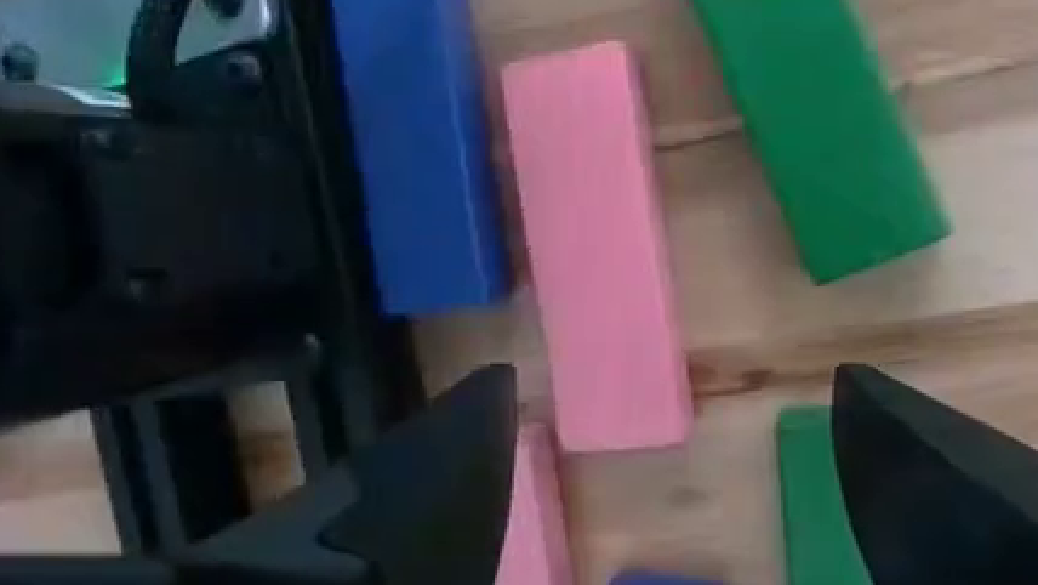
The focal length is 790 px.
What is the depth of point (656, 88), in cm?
16.5
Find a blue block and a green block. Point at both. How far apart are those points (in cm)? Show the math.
Blue block: pixel (413, 115), depth ≈ 16.1 cm
Green block: pixel (796, 54), depth ≈ 14.6 cm
Gap in the image plane ≈ 7.5 cm
Depth gap = 16.1 - 14.6 = 1.5 cm
Total distance = sqrt(gap in the image plane^2 + depth gap^2) = sqrt(7.5^2 + 1.5^2) = 7.6 cm
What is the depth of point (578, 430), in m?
0.168
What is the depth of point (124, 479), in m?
0.178
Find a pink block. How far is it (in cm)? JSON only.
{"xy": [595, 236], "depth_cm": 16.0}
